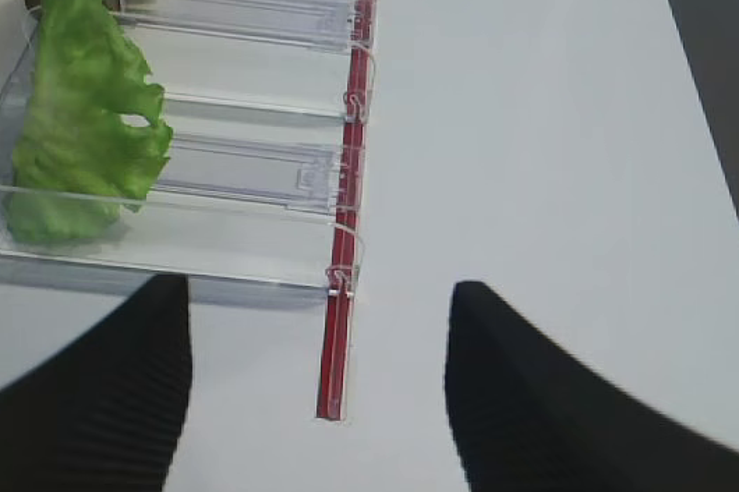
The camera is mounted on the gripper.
**To correct an aim that landed on the lettuce at [78, 148] when the red strip at [335, 353] was the target, which way in the image should it move, left or right?
A: left
B: right**
B

**Would it be a mistake to describe the lettuce at [78, 148] as being to the left of the red strip at [335, 353] in this photo?
A: no
B: yes**
A

